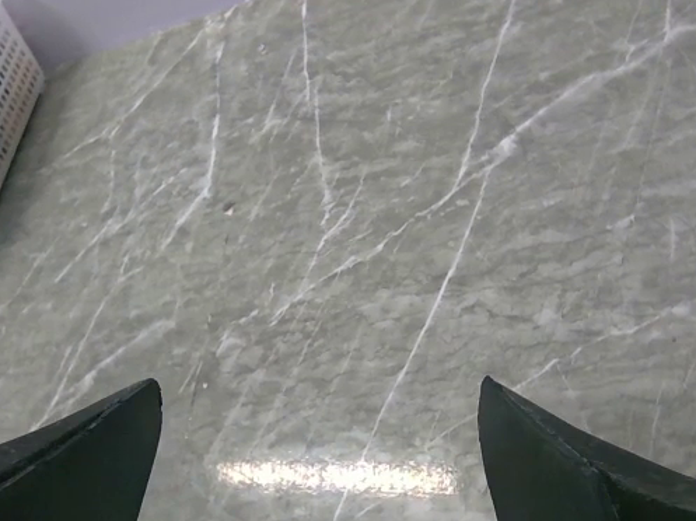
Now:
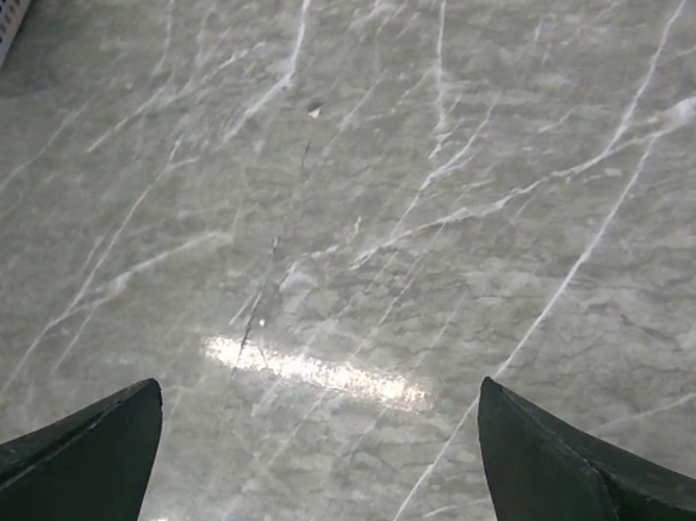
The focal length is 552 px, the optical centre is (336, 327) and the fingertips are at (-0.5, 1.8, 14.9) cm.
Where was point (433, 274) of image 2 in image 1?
[336, 314]
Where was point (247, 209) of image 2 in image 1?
[184, 297]
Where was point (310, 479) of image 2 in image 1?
[258, 508]
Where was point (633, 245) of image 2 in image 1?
[487, 254]
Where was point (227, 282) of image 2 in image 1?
[174, 359]
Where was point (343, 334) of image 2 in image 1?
[271, 379]
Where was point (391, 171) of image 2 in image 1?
[293, 242]
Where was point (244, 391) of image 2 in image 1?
[196, 446]
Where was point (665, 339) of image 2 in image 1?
[525, 321]
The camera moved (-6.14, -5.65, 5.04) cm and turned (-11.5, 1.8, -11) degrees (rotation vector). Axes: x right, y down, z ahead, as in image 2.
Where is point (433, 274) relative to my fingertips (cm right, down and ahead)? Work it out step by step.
Match in image 1: (336, 314)
Lens distortion: small
With the camera's turn undone = (336, 314) rotated by (11.5, -1.8, 11) degrees = (332, 200)
Disparity in x = 332 - 433 = -101 px
Pixels from centre = 332 - 336 = -4 px
Depth = (focal length * move right - pixels from centre * move ahead) / disparity = (552 * (-6.14) - (-4) * 5.04) / (-101) = (-3389.28 - (-20.16)) / (-101) = -3369.12 / (-101) = 33.4 cm
Right of the camera = (x - centre x) * depth / focal length = (433 - 336) * 33.4 / 552 = 5.9 cm
Down from the camera = (y - centre y) * depth / focal length = (274 - 327) * 33.4 / 552 = -3.2 cm
From the fingertips = (right, down, depth) - fingertips = (5.9, -3.2, 33.4) - (-0.5, 1.8, 14.9) = (6.4, -5.0, 18.5) cm
Between the fingers? no
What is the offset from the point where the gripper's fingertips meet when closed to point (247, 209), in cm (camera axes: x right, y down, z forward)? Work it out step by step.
Match in image 1: (184, 297)
Lens distortion: small
With the camera's turn undone = (184, 297) rotated by (11.5, -1.8, 11) degrees = (179, 151)
Disparity in x = 179 - 247 = -68 px
Pixels from centre = 179 - 336 = -157 px
Depth = (focal length * move right - pixels from centre * move ahead) / disparity = (552 * (-6.14) - (-157) * 5.04) / (-68) = (-3389.28 - (-791.28)) / (-68) = -2598 / (-68) = 38.2 cm
Right of the camera = (x - centre x) * depth / focal length = (247 - 336) * 38.2 / 552 = -6.2 cm
Down from the camera = (y - centre y) * depth / focal length = (209 - 327) * 38.2 / 552 = -8.2 cm
From the fingertips = (right, down, depth) - fingertips = (-6.2, -8.2, 38.2) - (-0.5, 1.8, 14.9) = (-5.7, -10.0, 23.3) cm
Between the fingers? no
